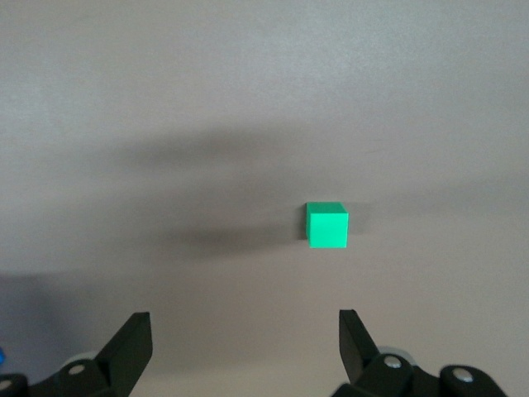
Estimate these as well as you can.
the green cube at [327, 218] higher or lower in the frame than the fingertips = Higher
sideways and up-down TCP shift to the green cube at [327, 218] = Right: 7 cm / up: 3 cm
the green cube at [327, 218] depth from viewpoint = 30 cm
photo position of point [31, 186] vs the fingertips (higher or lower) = Higher
